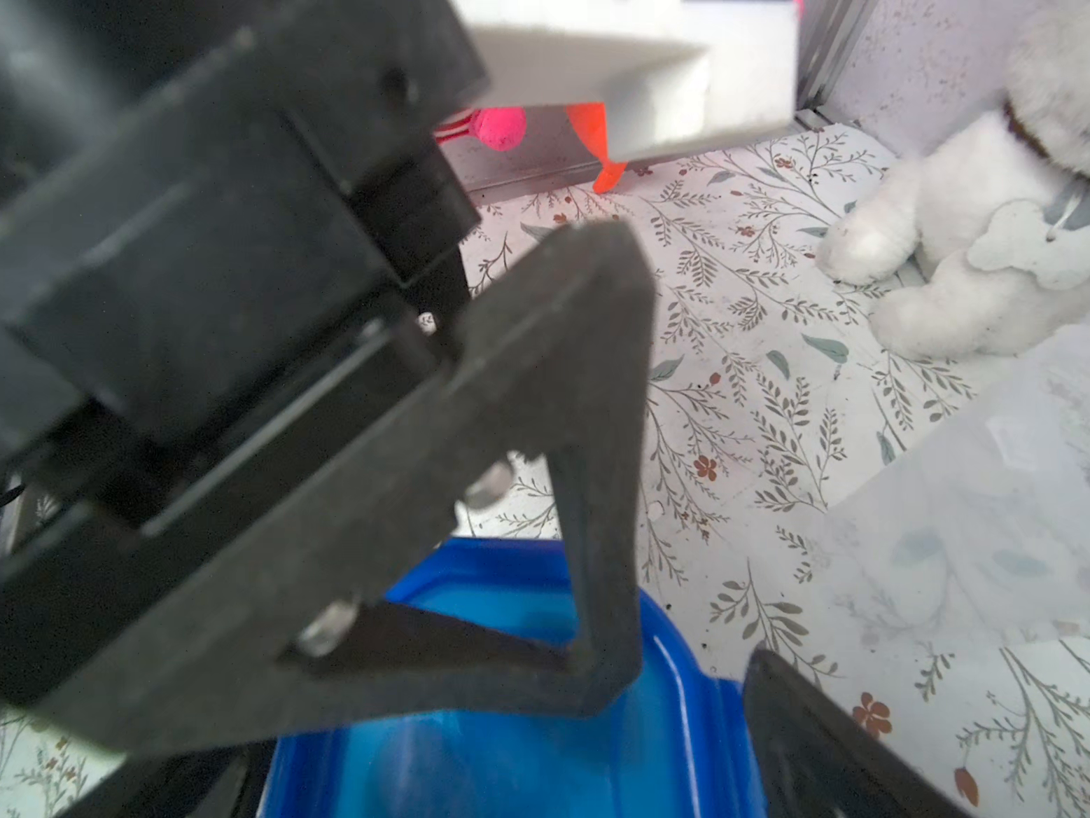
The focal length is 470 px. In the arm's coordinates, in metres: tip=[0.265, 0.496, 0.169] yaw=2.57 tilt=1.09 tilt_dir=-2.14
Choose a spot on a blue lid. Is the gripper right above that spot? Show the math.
Blue lid: pixel (419, 792)
Spot straight below the gripper: (516, 731)
Gap right in the image ~ -0.020 m
Gap up in the image ~ -0.017 m
Image right, in the arm's axes = (cos(yaw), sin(yaw)) = (cos(2.57), sin(2.57)) = (-0.841, 0.541)
Image up, in the arm's axes = (-sin(yaw), cos(yaw)) = (-0.541, -0.841)
Move = gap right * image right + gap up * image up = -0.020 * (-0.841, 0.541) + (-0.017) * (-0.541, -0.841) = (0.026, 0.003) m
New position = tip + move = (0.265, 0.496) + (0.026, 0.003) = (0.291, 0.499) m
Distance to move = sqrt(0.026**2 + 0.003**2) = 0.026 m
Lined up (within 0.02 m)? 0.026 >= 0.02, so no
